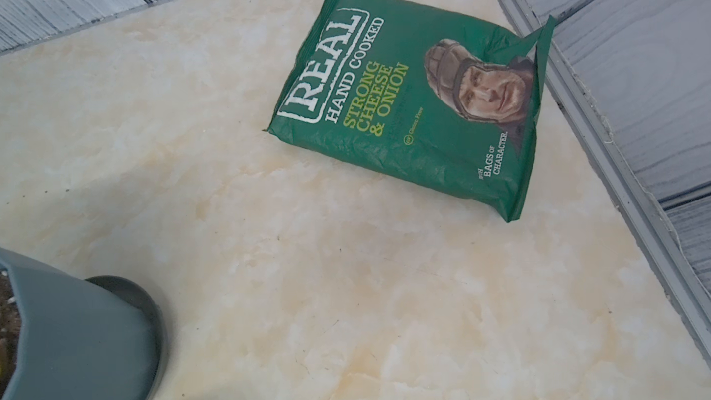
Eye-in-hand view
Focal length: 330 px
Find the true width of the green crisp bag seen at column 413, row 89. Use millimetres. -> 240
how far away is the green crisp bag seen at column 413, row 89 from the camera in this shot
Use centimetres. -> 31.0
